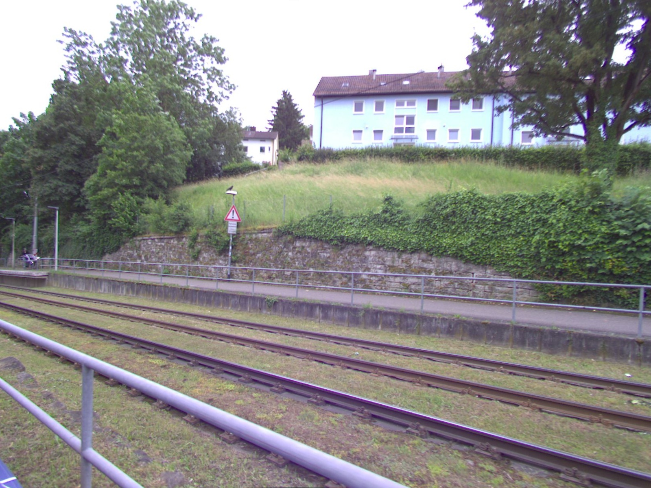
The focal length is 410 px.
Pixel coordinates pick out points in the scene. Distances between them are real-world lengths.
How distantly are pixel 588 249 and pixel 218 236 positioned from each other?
14354 mm

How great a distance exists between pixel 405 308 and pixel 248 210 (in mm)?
11842

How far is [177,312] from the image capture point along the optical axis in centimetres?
1430

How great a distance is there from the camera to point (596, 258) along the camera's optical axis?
9.82m

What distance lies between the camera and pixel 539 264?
10.8 metres

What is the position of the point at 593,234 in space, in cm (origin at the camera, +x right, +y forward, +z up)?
(623, 998, 23)

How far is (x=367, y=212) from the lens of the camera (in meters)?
14.6

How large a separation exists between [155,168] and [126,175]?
4172mm

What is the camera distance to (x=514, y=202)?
11.4 meters

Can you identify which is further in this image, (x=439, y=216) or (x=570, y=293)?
(x=439, y=216)

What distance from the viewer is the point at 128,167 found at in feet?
80.2

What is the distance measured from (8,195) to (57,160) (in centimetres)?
2191

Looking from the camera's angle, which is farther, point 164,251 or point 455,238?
point 164,251

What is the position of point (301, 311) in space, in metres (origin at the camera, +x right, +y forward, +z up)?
(-0.72, 11.89, -1.92)

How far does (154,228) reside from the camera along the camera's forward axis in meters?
22.8

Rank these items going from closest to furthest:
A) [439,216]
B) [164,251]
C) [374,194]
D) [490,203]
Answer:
[490,203] → [439,216] → [374,194] → [164,251]

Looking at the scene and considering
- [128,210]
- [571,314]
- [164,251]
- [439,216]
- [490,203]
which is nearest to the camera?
[571,314]

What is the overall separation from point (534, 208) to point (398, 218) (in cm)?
396

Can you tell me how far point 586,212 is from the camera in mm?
10157

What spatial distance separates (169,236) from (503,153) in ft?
73.5

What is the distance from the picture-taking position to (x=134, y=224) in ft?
82.4

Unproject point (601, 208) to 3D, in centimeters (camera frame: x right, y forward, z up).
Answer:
(646, 1002, 82)

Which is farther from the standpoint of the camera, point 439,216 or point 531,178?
point 531,178
